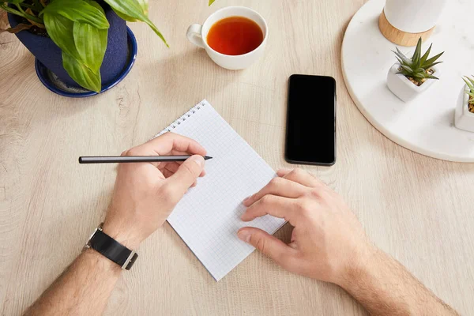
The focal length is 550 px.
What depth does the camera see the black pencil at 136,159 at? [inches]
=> 29 in or so.
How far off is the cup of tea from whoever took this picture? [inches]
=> Estimated at 33 in.
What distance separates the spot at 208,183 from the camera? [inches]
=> It's 31 in away.
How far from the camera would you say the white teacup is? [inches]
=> 32 in, roughly.
